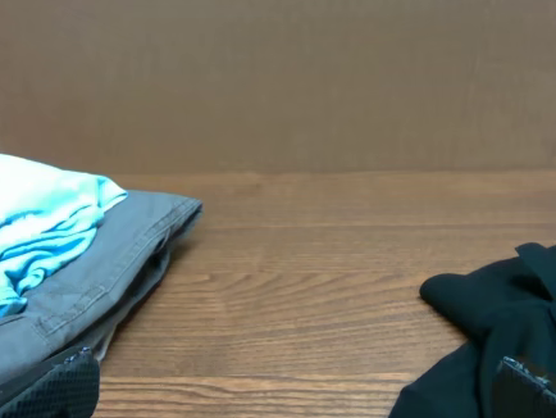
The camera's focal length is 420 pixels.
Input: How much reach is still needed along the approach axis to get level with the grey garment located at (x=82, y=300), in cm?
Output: 16.0
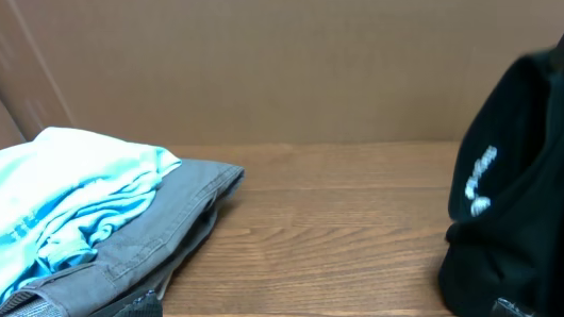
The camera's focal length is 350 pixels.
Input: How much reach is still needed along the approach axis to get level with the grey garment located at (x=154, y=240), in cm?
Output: 17.4
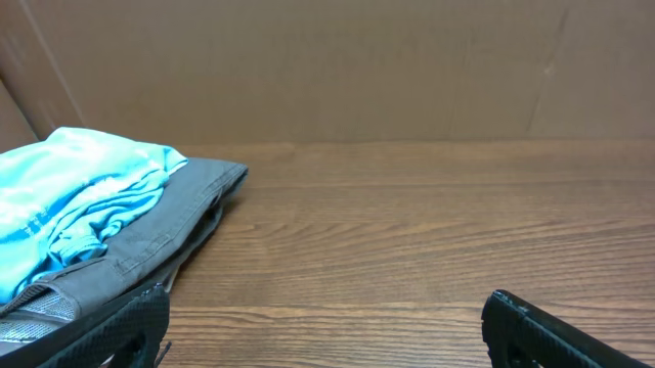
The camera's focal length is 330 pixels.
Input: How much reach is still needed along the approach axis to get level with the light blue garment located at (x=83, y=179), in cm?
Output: 20.9
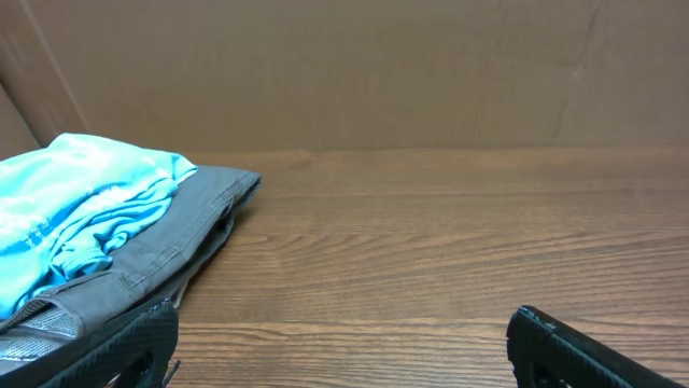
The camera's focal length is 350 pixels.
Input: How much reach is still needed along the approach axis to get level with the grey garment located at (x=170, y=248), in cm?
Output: 17.4
